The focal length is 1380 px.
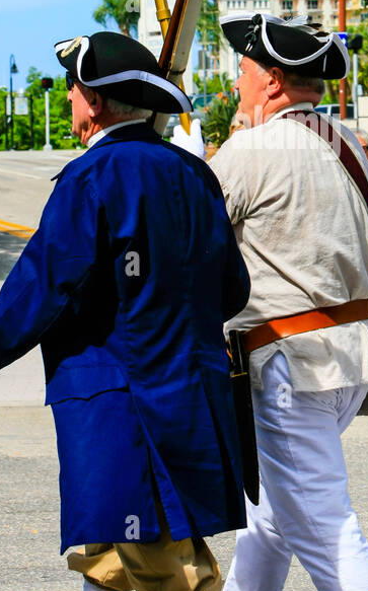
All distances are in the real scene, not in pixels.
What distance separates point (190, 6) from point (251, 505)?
1599 mm

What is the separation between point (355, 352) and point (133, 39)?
1.14 meters

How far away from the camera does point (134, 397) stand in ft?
11.4

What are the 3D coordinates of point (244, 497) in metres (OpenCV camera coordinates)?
(0.18, 0.58, 4.03)

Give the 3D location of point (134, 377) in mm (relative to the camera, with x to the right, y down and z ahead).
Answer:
(-122, 203, 3487)

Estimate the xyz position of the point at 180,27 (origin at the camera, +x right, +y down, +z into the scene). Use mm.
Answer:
(-11, -782, 4004)

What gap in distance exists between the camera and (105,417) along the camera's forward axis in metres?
3.47

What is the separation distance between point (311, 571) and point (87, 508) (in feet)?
2.84

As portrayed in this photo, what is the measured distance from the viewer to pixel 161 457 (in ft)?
11.5

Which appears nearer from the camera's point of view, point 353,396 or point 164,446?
point 164,446

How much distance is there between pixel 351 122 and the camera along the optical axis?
31.1m

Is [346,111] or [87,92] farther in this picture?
[346,111]

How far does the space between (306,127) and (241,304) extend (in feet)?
2.07

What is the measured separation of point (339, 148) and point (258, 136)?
0.94 ft

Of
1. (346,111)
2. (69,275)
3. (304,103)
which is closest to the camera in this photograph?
(69,275)

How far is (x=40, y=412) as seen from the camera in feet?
32.1

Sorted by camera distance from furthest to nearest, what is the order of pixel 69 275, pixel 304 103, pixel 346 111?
pixel 346 111, pixel 304 103, pixel 69 275

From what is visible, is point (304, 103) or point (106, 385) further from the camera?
point (304, 103)

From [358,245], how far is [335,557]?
91cm

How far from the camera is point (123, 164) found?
348 cm

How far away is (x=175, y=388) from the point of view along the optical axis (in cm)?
350

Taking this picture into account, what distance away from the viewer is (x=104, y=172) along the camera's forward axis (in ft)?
11.4

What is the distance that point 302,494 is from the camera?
3.99 m
